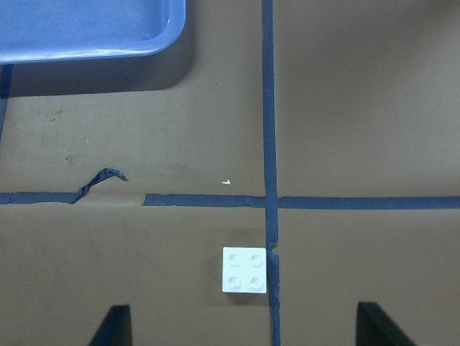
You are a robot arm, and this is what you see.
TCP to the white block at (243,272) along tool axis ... 10.6cm
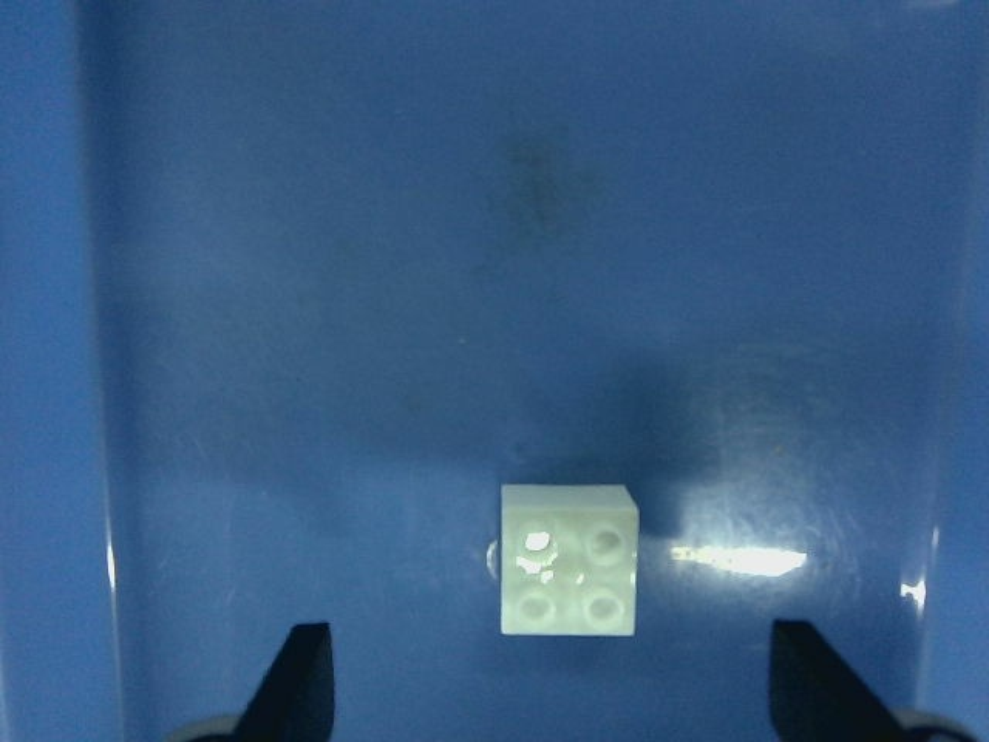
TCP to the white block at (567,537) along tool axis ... 1.8cm
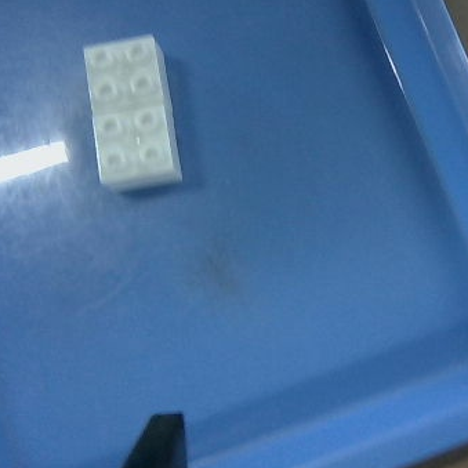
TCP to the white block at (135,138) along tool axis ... 12.9cm
